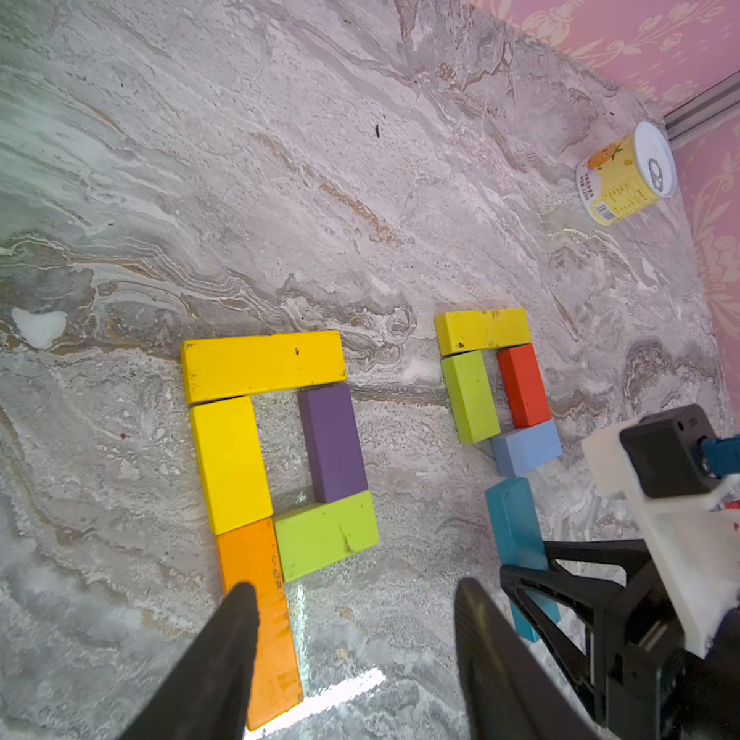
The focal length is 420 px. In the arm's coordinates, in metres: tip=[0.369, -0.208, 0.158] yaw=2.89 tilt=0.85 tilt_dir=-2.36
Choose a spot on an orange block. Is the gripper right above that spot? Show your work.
Orange block: pixel (248, 553)
Where the gripper would land: (224, 530)
Gap right in the picture: about 0.012 m
Gap up in the picture: about -0.011 m
Picture right, in the arm's axes = (cos(yaw), sin(yaw)) = (cos(2.89), sin(2.89)) = (-0.969, 0.249)
Picture up, in the arm's axes = (-sin(yaw), cos(yaw)) = (-0.249, -0.969)
Move = gap right * picture right + gap up * picture up = 0.012 * (-0.969, 0.249) + (-0.011) * (-0.249, -0.969) = (-0.009, 0.014) m
Target = tip + move = (0.369, -0.208) + (-0.009, 0.014) = (0.360, -0.194) m
Length of the move = sqrt((-0.009)^2 + 0.014^2) = 0.017 m
Lined up (within 0.02 m)? 0.017 < 0.02, so yes
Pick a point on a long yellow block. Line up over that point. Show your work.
Long yellow block: pixel (236, 365)
Where the gripper would land: (224, 530)
Gap right in the picture: about 0.001 m
Gap up in the picture: about 0.078 m
Picture right, in the arm's axes = (cos(yaw), sin(yaw)) = (cos(2.89), sin(2.89)) = (-0.969, 0.249)
Picture up, in the arm's axes = (-sin(yaw), cos(yaw)) = (-0.249, -0.969)
Move = gap right * picture right + gap up * picture up = 0.001 * (-0.969, 0.249) + 0.078 * (-0.249, -0.969) = (-0.020, -0.075) m
Target = tip + move = (0.369, -0.208) + (-0.020, -0.075) = (0.349, -0.283) m
Length of the move = sqrt((-0.020)^2 + (-0.075)^2) = 0.078 m
Already lined up (within 0.02 m)? 0.078 >= 0.02, so no
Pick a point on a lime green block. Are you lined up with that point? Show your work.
Lime green block: pixel (322, 533)
Where the gripper would land: (224, 530)
Gap right in the picture: about 0.053 m
Gap up in the picture: about -0.005 m
Picture right, in the arm's axes = (cos(yaw), sin(yaw)) = (cos(2.89), sin(2.89)) = (-0.969, 0.249)
Picture up, in the arm's axes = (-sin(yaw), cos(yaw)) = (-0.249, -0.969)
Move = gap right * picture right + gap up * picture up = 0.053 * (-0.969, 0.249) + (-0.005) * (-0.249, -0.969) = (-0.050, 0.018) m
Target = tip + move = (0.369, -0.208) + (-0.050, 0.018) = (0.319, -0.190) m
Length of the move = sqrt((-0.050)^2 + 0.018^2) = 0.053 m
Lined up (within 0.02 m)? 0.053 >= 0.02, so no
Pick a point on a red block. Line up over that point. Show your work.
Red block: pixel (520, 363)
Where the gripper would land: (224, 530)
Gap right in the picture: about 0.223 m
Gap up in the picture: about 0.104 m
Picture right, in the arm's axes = (cos(yaw), sin(yaw)) = (cos(2.89), sin(2.89)) = (-0.969, 0.249)
Picture up, in the arm's axes = (-sin(yaw), cos(yaw)) = (-0.249, -0.969)
Move = gap right * picture right + gap up * picture up = 0.223 * (-0.969, 0.249) + 0.104 * (-0.249, -0.969) = (-0.242, -0.045) m
Target = tip + move = (0.369, -0.208) + (-0.242, -0.045) = (0.127, -0.253) m
Length of the move = sqrt((-0.242)^2 + (-0.045)^2) = 0.246 m
Already lined up (within 0.02 m)? 0.246 >= 0.02, so no
